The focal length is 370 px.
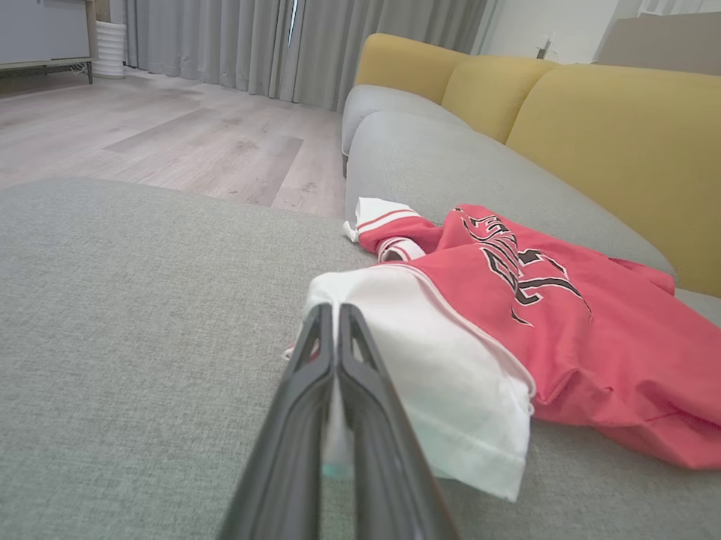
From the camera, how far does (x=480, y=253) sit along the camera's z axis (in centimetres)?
24.2

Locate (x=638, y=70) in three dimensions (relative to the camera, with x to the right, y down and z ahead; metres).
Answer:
(0.764, -0.551, 1.051)

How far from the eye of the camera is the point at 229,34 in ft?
10.140

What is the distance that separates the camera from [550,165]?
1.224 m

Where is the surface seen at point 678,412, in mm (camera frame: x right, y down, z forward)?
(188, 84, 219)

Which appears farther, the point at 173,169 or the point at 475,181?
the point at 173,169

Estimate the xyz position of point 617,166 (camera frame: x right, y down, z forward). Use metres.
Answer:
(0.631, -0.254, 0.943)

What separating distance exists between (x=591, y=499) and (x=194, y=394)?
191 mm

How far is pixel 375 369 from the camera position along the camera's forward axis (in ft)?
0.264

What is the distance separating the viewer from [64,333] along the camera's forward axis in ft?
0.572

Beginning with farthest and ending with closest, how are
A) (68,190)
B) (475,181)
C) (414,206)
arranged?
(475,181)
(414,206)
(68,190)

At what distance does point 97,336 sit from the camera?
0.178 meters

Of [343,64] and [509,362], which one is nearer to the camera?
[509,362]

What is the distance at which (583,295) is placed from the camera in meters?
0.325

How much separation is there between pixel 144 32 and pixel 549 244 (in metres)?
3.862

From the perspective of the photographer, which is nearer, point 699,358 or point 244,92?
point 699,358

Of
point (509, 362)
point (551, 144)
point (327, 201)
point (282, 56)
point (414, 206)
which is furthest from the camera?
point (282, 56)

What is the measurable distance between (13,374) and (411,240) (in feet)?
0.883

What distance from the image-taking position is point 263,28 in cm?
308.5

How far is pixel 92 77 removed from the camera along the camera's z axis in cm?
246.8

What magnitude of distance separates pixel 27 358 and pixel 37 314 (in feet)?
0.111

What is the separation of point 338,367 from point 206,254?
21.7cm

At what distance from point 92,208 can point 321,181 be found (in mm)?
1394
